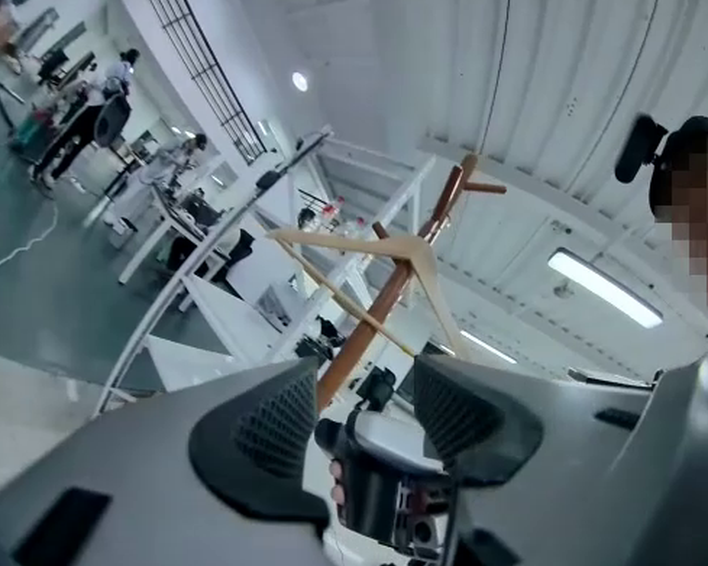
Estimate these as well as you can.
| the rack pole located at (390, 287) camera range (cm) | 32.9 |
| camera proximity the surface at (274, 332) vs the surface at (429, 184) | surface at (274, 332) |
| distance between the rack pole located at (390, 287) and the surface at (338, 374) (cm) | 14.7 |
| the surface at (432, 107) z-depth (cm) | 128.3 |
